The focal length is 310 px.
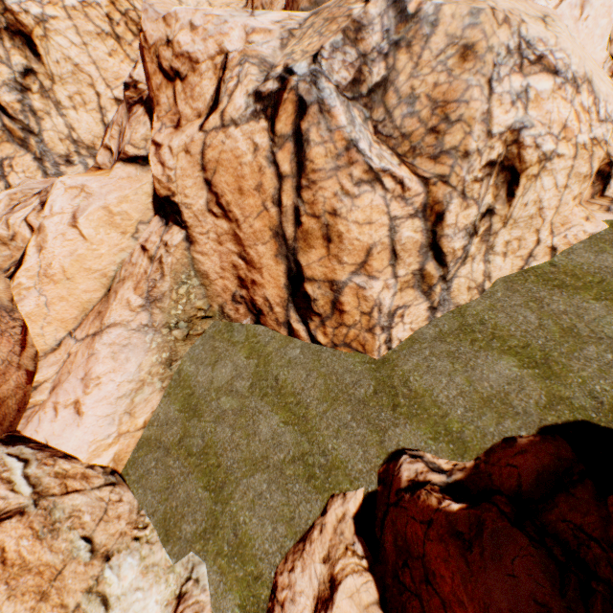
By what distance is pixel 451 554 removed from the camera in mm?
5699

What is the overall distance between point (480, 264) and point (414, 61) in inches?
232

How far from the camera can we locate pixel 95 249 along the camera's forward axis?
42.1ft

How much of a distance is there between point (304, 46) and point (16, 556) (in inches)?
591

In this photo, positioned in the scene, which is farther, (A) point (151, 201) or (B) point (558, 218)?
(A) point (151, 201)

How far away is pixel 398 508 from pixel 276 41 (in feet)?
42.7

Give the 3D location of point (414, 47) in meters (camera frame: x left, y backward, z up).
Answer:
(-2.77, -7.88, 6.66)

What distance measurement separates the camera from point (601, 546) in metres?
5.52

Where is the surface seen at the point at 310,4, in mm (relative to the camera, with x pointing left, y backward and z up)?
(-221, -15695, 15475)

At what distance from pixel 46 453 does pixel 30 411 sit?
267 cm

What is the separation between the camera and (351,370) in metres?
9.89

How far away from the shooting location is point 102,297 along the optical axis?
12750 millimetres

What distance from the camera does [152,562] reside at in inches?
328

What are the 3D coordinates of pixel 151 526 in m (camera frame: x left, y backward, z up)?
(4.56, -9.04, -6.48)

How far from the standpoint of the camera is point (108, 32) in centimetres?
1816

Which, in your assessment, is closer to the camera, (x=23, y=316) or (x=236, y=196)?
(x=236, y=196)

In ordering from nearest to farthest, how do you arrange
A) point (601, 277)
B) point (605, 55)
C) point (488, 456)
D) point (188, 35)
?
point (488, 456)
point (601, 277)
point (188, 35)
point (605, 55)

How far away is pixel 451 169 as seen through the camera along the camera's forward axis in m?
7.80

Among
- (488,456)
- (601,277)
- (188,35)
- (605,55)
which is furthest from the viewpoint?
(605,55)

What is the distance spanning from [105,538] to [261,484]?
461 centimetres

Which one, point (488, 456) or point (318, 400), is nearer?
point (488, 456)

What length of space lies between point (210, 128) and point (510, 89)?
8.23 meters

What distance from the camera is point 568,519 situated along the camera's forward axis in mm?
6062
